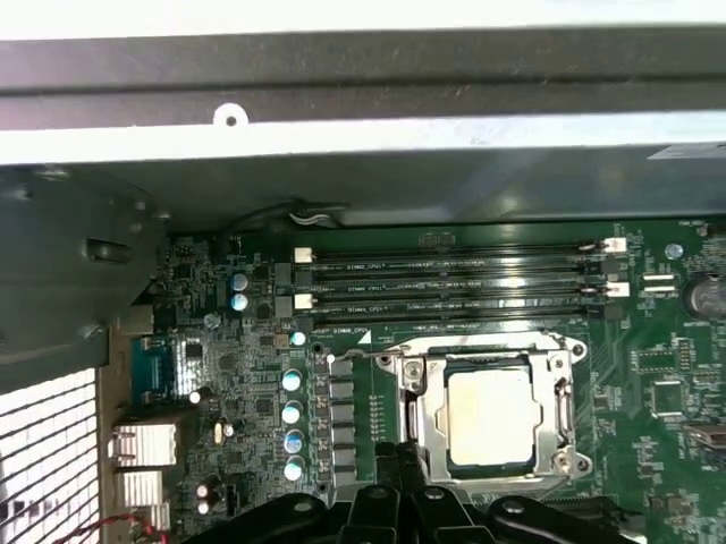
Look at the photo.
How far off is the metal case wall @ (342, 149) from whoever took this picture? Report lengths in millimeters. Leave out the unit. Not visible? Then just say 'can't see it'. 68
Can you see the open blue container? No.
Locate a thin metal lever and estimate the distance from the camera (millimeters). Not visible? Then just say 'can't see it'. (454, 338), 215 mm
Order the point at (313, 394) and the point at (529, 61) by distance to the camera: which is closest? point at (529, 61)
